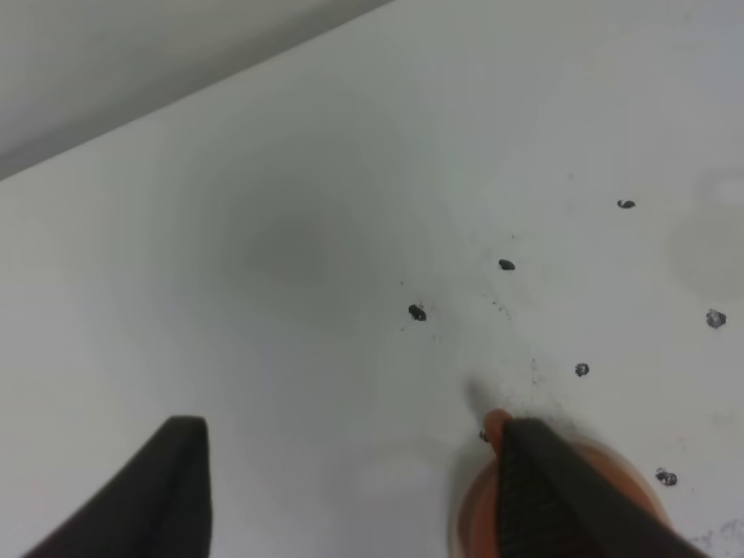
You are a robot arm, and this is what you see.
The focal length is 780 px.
Operator: Give me the side offset to the teapot near (476, 523), measured from the fingertips. Measure in millimeters. Format: JSON Use signs: + is right.
Robot: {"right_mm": 66}
Operator: Teleop check — nudging the hand 300 millimetres forward, would it still be short of the teapot near (476, 523)? Format: JSON
Robot: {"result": false}
Operator: Looking at the wrist camera feed, what's the up/down separation between the teapot near (476, 523) and the gripper's pointing line? Measure in millimeters. Format: JSON Positive means down.
Robot: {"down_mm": 200}
